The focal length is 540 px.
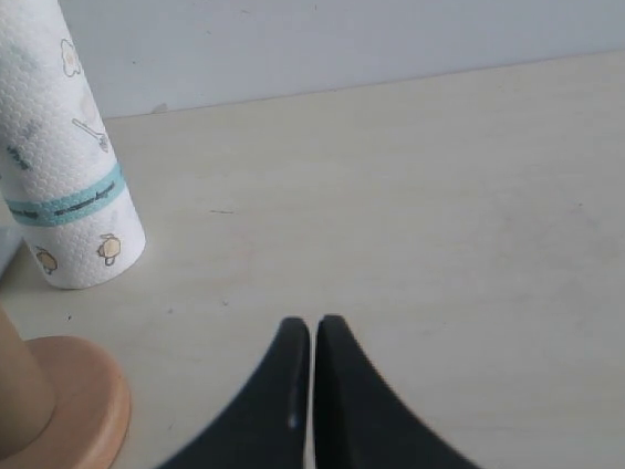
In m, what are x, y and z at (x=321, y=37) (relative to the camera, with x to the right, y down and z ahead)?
(0.010, -0.232, 0.631)

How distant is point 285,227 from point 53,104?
0.19 metres

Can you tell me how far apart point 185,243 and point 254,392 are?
38.5 cm

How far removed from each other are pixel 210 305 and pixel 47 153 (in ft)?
0.50

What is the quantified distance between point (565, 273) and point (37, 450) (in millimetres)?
333

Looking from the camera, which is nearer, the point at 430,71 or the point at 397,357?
the point at 397,357

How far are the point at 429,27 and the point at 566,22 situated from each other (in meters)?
0.16

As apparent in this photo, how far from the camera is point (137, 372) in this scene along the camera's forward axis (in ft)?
1.17

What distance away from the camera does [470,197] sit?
17.79 inches

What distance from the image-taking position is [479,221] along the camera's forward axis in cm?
42.5

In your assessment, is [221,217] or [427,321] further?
[221,217]

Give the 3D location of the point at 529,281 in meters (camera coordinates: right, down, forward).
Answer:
(0.145, 0.031, 0.368)

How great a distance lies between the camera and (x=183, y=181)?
21.42 inches

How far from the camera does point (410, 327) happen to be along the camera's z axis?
350 millimetres

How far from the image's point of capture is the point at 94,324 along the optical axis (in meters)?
0.40

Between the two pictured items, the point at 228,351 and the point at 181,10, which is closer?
the point at 228,351

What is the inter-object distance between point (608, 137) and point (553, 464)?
33.6 cm

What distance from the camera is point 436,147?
52.5 cm

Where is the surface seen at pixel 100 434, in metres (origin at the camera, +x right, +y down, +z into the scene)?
(-0.112, 0.105, 0.297)

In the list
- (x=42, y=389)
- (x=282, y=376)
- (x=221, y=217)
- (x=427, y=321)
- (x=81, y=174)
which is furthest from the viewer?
(x=221, y=217)

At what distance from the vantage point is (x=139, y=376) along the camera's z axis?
0.35 metres

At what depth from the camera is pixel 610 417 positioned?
0.28 meters

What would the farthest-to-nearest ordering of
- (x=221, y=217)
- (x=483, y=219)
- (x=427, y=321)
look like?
1. (x=221, y=217)
2. (x=483, y=219)
3. (x=427, y=321)
